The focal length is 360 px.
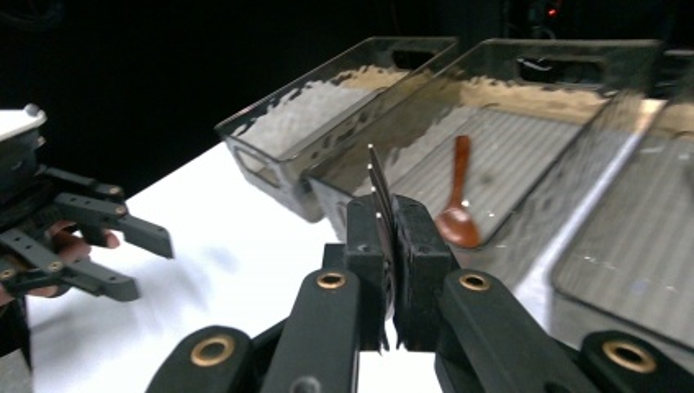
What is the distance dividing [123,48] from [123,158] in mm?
240

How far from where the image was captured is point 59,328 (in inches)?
13.54

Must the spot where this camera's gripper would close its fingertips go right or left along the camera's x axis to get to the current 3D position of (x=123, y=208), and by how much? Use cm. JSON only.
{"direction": "left", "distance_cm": 17.8}

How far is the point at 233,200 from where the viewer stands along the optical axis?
16.70 inches

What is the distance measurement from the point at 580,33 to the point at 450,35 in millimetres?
665

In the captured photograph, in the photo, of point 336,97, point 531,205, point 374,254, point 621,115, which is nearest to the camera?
point 374,254

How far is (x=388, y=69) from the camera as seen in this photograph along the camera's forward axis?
514 millimetres

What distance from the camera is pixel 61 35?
0.703 meters

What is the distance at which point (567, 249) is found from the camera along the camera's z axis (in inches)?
6.48

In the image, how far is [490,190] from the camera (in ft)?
1.022

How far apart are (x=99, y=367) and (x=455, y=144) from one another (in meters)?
0.379

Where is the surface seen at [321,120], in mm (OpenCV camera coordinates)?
(-35, -106, 495)

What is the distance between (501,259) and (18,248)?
0.966ft

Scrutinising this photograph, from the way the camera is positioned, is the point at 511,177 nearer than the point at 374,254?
No

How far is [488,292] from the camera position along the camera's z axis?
0.065 meters

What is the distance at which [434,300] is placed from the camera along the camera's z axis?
7.3 cm

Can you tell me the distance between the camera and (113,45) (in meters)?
0.757

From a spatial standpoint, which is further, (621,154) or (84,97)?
(84,97)

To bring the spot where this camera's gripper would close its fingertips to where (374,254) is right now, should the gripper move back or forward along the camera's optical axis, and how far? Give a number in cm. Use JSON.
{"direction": "back", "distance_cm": 4.0}

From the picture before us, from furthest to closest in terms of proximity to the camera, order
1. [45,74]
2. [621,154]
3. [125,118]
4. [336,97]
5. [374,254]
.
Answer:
[125,118], [45,74], [336,97], [621,154], [374,254]

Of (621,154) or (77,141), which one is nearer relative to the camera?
(621,154)

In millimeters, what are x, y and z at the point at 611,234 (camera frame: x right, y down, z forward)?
(180, 26, 240)

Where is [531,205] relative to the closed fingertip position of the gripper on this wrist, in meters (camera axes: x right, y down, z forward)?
(0.096, -0.001, 0.090)

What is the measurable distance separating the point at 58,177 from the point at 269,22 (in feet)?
2.938

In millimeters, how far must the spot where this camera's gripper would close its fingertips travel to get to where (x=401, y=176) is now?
257

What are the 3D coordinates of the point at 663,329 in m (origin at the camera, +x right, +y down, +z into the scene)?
(0.174, 0.073, 0.194)

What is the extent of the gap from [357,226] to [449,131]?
1.099ft
